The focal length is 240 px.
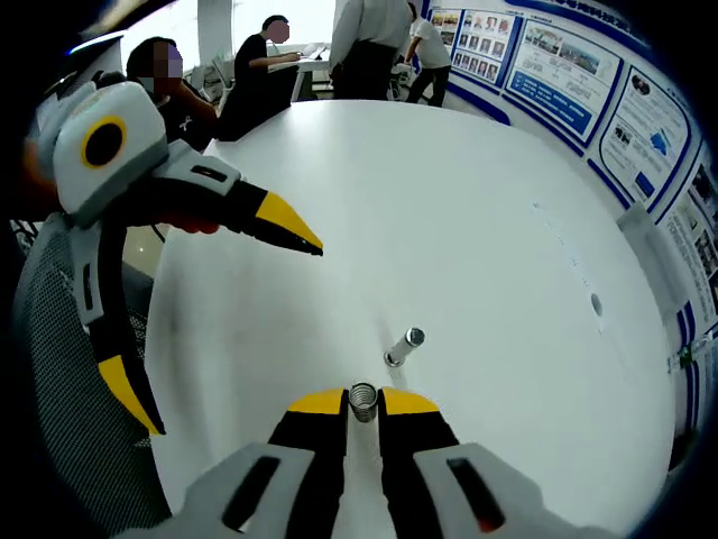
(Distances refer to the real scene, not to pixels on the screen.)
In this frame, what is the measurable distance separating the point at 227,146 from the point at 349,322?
1.318ft

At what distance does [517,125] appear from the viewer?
164.5cm

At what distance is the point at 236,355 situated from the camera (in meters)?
0.168

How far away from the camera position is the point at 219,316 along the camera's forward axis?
183 mm

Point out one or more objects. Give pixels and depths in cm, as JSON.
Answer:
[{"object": "pin", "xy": [404, 347], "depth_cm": 14.1}, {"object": "spring", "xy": [361, 400], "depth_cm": 11.1}]

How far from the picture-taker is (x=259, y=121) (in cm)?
39.2

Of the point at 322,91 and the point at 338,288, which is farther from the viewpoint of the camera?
the point at 322,91

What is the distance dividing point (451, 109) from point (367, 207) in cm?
338.1

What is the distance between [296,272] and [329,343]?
0.074 metres

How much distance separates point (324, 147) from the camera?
343 millimetres

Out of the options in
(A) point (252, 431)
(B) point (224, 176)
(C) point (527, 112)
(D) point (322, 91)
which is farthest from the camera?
(D) point (322, 91)

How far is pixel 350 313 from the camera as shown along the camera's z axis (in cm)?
20.0

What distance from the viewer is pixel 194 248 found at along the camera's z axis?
217 mm

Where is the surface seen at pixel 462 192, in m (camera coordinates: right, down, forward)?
(0.148, -0.127, 0.316)

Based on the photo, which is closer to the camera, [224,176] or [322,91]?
[224,176]

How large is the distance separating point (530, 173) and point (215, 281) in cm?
63.5

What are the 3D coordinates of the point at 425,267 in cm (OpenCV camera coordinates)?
(6.3, -1.0, 23.4)

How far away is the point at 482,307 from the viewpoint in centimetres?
21.7
